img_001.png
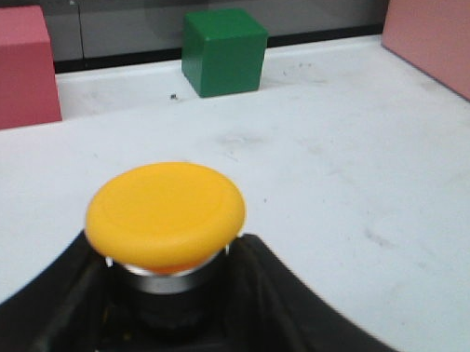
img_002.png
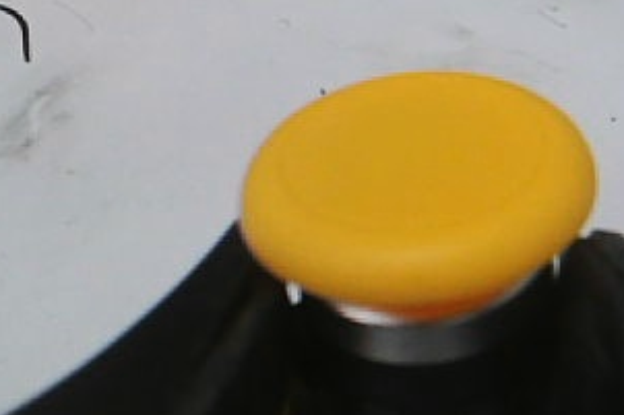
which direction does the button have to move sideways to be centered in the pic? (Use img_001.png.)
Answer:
right
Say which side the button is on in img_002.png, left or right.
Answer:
right
